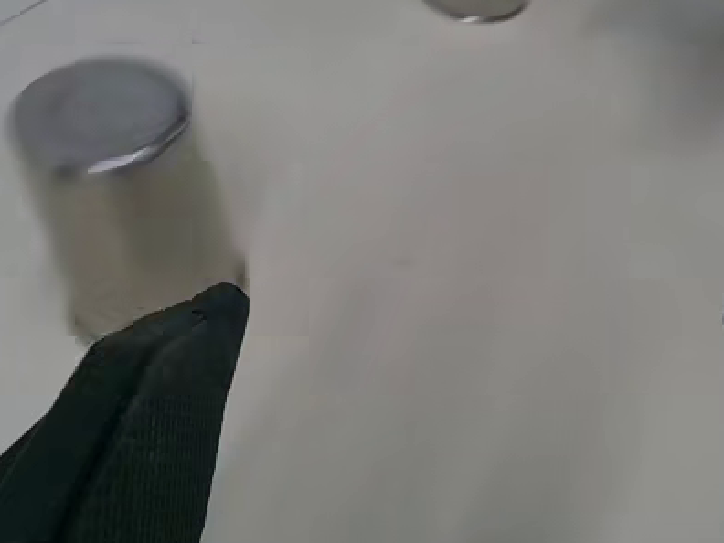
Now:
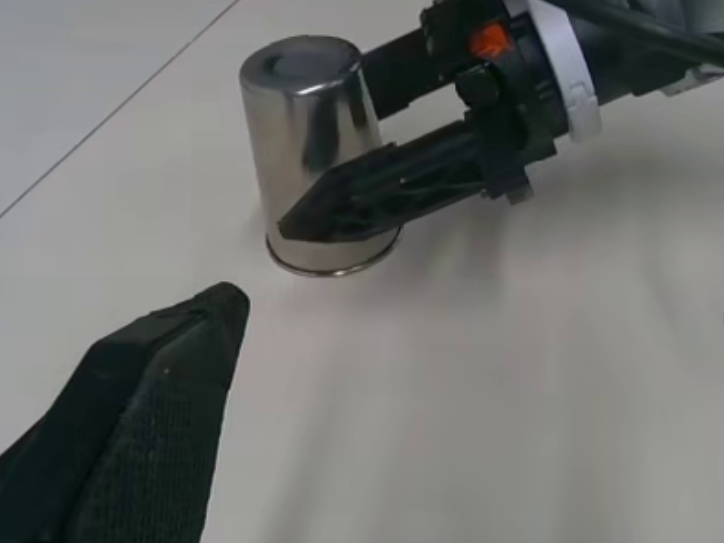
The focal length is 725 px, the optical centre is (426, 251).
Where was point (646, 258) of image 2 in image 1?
[674, 91]
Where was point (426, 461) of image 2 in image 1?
[466, 179]
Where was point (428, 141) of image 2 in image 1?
moved
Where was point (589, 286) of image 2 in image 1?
[622, 98]
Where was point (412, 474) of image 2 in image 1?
[453, 184]
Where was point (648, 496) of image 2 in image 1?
[624, 240]
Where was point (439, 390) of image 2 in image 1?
[486, 137]
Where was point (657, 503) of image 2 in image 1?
[629, 246]
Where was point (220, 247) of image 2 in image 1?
out of view
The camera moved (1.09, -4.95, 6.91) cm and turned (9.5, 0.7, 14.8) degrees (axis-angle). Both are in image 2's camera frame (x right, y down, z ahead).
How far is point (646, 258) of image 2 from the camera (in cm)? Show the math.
Same point in image 1: (674, 91)
Lens distortion: small
Corrected for the turn = (674, 91) rotated by (-9.5, -0.7, -14.8) degrees = (625, 158)
Shift in y = 158 − 258 = -100 px
Pixels from centre = 158 − 251 = -93 px
Depth = (focal length × move down − pixels from centre × move ahead) ÷ shift = (725 × (-4.95) − (-93) × 6.91) ÷ (-100) = (-3588.75 − (-642.63)) ÷ (-100) = -2946.12 ÷ (-100) = 29.5 cm
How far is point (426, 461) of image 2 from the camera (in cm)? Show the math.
Same point in image 1: (466, 179)
Lens distortion: small
Corrected for the turn = (466, 179) rotated by (-9.5, -0.7, -14.8) degrees = (453, 292)
Shift in y = 292 − 461 = -169 px
Pixels from centre = 292 − 251 = 41 px
Depth = (focal length × move down − pixels from centre × move ahead) ÷ shift = (725 × (-4.95) − 41 × 6.91) ÷ (-169) = (-3588.75 − 283.31) ÷ (-169) = -3872.06 ÷ (-169) = 22.9 cm
